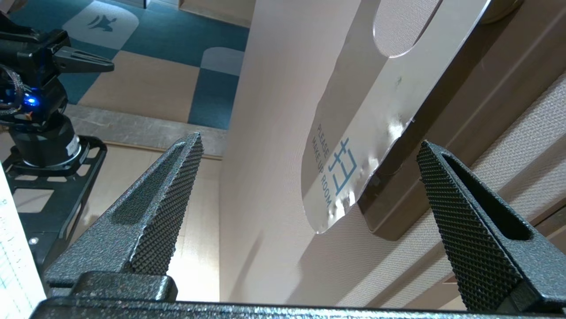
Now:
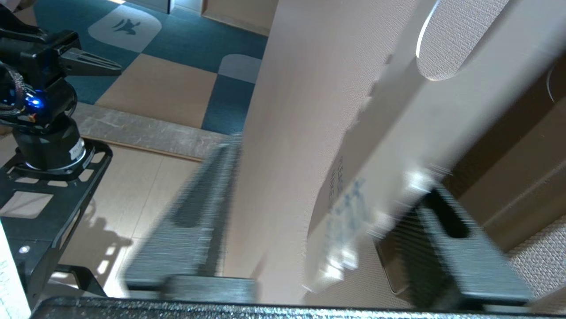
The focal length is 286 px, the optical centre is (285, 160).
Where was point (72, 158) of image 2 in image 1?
[69, 154]
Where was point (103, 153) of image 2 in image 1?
[98, 148]
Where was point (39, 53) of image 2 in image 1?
[34, 52]
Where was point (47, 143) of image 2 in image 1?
[44, 140]
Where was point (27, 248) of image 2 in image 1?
[36, 239]
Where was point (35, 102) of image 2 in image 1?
[31, 100]
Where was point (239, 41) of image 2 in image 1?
[220, 33]
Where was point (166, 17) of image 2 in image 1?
[142, 11]
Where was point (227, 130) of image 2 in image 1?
[214, 124]
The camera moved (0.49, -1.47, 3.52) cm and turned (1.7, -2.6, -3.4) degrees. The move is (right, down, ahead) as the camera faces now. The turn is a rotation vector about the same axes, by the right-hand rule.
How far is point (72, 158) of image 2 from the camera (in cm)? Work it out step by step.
Same point in image 1: (69, 154)
Lens distortion: small
With the camera's turn undone = (69, 154) rotated by (-1.7, 2.6, 3.4) degrees = (89, 151)
Shift in x = 89 − 72 = 17 px
Pixels from centre = 89 − 285 = -196 px
Depth = (focal length × move right − pixels from centre × move ahead) ÷ shift = (286 × 0.49 − (-196) × 3.52) ÷ 17 = (140.14 − (-689.92)) ÷ 17 = 830.06 ÷ 17 = 48.8 cm
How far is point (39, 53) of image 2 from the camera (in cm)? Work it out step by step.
Same point in image 1: (34, 52)
Lens distortion: small
With the camera's turn undone = (34, 52) rotated by (-1.7, 2.6, 3.4) degrees = (65, 52)
Shift in x = 65 − 39 = 26 px
Pixels from centre = 65 − 285 = -220 px
Depth = (focal length × move right − pixels from centre × move ahead) ÷ shift = (286 × 0.49 − (-220) × 3.52) ÷ 26 = (140.14 − (-774.4)) ÷ 26 = 914.54 ÷ 26 = 35.2 cm
